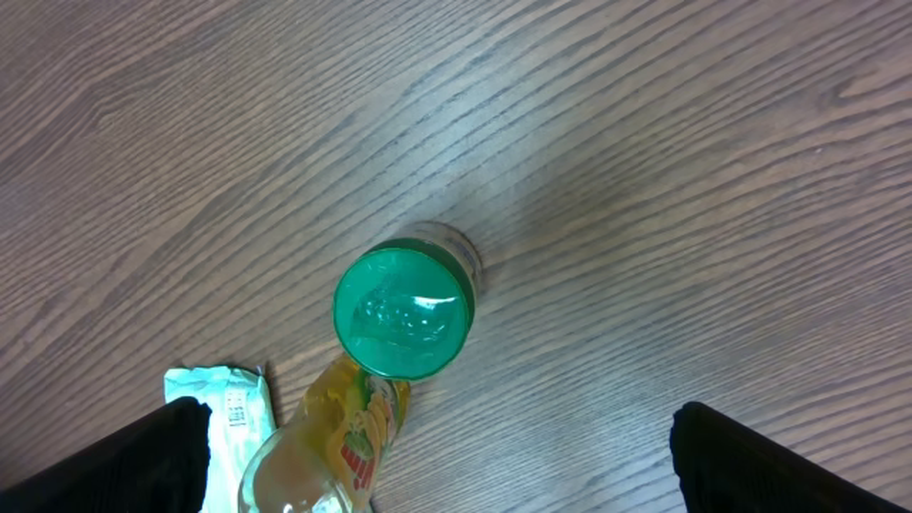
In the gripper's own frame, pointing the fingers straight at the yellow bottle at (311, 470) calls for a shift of 6.5 centimeters left and 10.7 centimeters down.
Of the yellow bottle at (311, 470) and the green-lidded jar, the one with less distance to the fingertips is the green-lidded jar.
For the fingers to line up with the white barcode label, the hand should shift 14.5 centimeters left.
